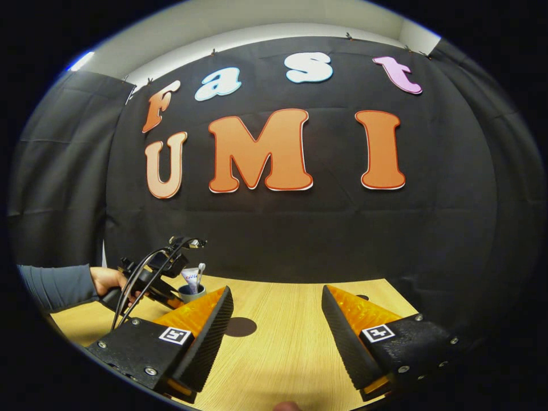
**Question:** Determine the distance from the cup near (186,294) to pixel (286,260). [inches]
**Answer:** 13.5

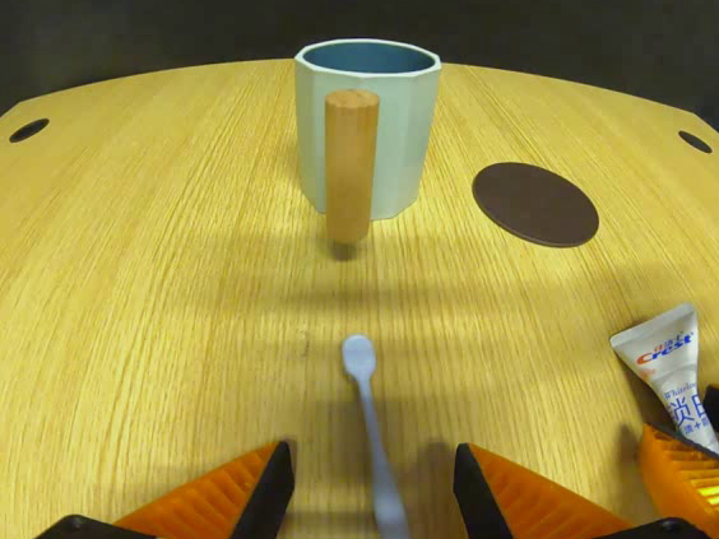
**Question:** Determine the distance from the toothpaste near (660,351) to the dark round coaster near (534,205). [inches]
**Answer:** 5.6

